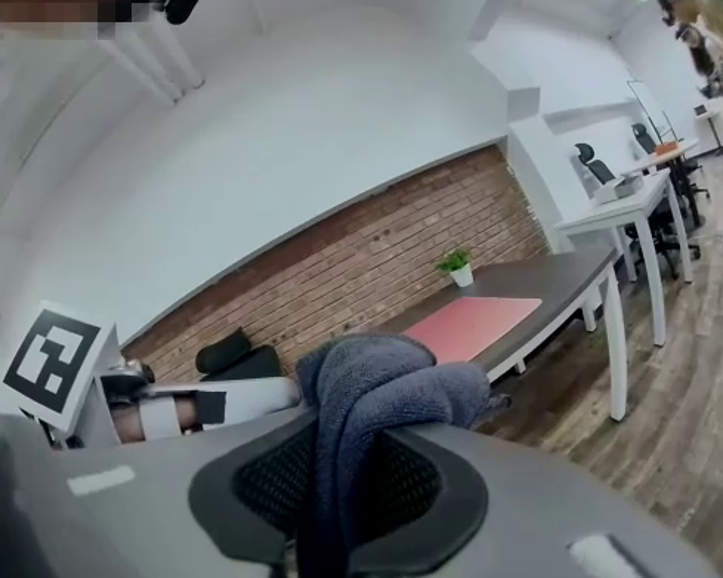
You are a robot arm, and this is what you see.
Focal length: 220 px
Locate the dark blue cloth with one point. [380, 380]
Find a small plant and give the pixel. [459, 266]
